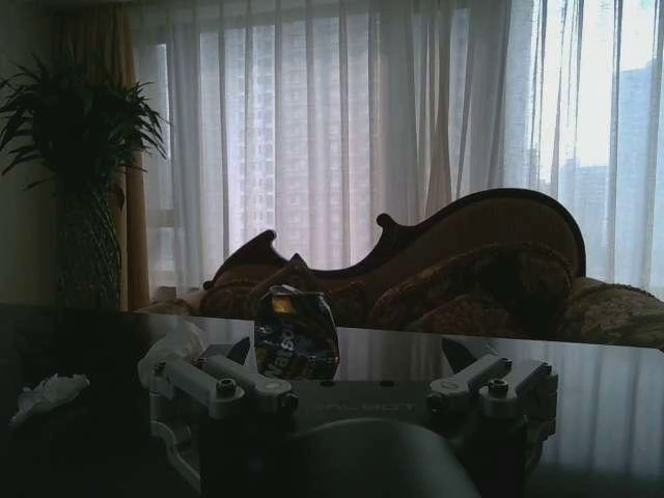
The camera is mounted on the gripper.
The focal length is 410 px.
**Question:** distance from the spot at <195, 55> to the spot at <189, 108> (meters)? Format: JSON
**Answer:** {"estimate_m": 0.34}

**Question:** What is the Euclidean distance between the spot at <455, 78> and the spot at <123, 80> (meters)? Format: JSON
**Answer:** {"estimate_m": 2.06}

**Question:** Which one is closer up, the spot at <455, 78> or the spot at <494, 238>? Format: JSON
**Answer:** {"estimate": "spot at <494, 238>"}

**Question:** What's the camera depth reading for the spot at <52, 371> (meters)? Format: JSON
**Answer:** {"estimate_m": 0.42}

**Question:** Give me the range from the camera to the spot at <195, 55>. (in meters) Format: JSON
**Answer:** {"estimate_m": 2.60}

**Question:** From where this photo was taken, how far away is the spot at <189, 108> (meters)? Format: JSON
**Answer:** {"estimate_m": 2.65}

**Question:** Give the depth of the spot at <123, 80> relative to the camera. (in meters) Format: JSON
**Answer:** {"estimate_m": 2.59}

